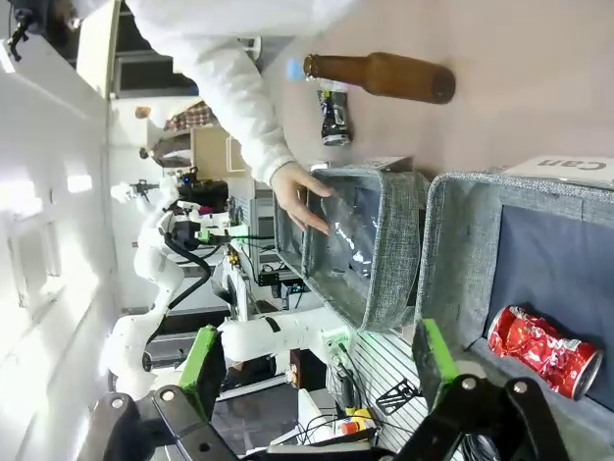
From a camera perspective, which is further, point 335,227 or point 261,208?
point 261,208

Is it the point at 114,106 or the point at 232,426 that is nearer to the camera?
the point at 232,426

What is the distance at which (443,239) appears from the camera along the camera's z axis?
14.57 inches

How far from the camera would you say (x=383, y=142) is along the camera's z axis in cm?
58.3

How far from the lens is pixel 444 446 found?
7.3 cm

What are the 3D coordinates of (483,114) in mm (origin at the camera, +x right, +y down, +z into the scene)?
(206, -137, 368)

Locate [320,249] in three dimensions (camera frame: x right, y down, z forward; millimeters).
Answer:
(27, 39, 718)

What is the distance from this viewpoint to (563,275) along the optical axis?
276 millimetres

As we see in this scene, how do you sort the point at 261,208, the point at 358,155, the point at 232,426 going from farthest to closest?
1. the point at 232,426
2. the point at 261,208
3. the point at 358,155

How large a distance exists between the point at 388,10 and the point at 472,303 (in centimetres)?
47.7

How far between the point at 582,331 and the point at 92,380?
13.680 feet

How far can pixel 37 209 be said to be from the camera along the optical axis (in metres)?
2.448

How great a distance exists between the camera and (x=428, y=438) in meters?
0.076

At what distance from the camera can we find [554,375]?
9.66 inches

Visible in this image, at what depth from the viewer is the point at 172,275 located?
1.031 metres

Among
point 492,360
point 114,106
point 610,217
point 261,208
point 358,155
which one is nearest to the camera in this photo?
point 610,217

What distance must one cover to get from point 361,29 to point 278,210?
0.543 m

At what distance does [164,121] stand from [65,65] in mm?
1921

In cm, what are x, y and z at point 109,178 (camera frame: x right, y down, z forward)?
(-299.2, -80.4, 478.7)

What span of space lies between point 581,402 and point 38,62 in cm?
383.3

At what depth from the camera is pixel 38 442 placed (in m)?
1.692

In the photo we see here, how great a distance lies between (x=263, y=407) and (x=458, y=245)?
4.287 meters
